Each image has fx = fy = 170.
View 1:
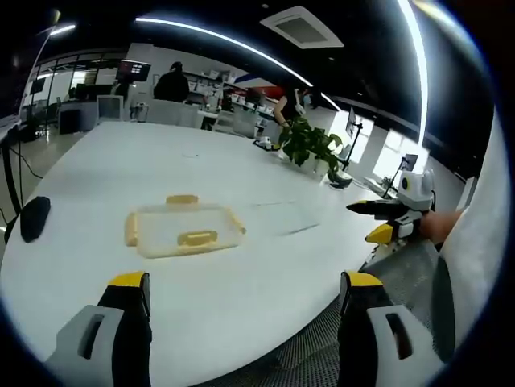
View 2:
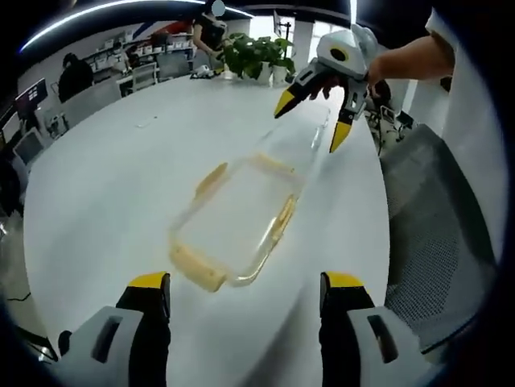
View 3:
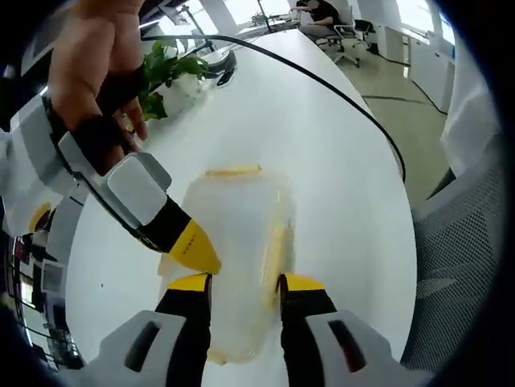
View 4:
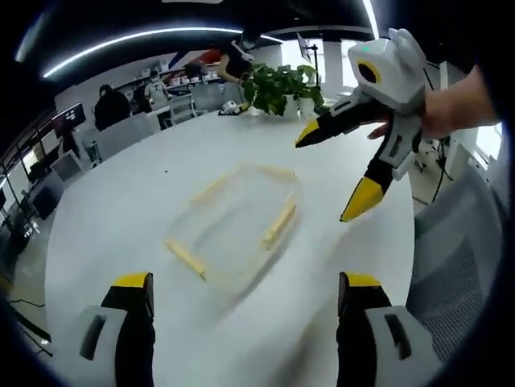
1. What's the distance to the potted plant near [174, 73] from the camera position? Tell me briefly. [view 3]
Close to 37.8 cm.
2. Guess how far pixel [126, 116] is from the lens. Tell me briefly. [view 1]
Pixel [126, 116] sits about 162.1 cm away.
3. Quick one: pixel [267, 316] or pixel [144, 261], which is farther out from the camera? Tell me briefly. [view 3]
My answer is pixel [144, 261].
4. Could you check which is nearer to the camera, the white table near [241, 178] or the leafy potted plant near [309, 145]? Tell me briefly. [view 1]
It's the white table.
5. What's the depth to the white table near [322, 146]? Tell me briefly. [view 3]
23.7 cm, roughly.
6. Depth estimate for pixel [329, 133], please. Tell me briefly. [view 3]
24.4 cm, roughly.
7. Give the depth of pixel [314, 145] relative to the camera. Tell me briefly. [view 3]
Pixel [314, 145] sits about 24.3 cm away.
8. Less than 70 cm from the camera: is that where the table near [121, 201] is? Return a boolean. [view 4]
True
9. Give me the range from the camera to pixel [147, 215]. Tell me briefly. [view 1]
Pixel [147, 215] sits about 25.1 cm away.
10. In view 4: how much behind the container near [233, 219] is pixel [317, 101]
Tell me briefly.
Something like 35.7 cm.
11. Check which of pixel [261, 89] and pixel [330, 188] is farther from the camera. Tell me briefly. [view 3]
Pixel [261, 89] is the more distant one.
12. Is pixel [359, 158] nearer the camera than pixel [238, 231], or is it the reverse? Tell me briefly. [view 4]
Pixel [238, 231], it seems.
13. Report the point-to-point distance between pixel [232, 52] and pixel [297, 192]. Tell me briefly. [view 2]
About 75.8 cm.
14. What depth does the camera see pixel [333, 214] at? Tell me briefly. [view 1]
It's 52.7 cm away.
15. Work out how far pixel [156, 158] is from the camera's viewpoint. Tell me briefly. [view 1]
Roughly 45.5 cm from the viewpoint.
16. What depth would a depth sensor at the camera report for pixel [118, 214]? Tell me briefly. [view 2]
I'd estimate 18.2 cm.
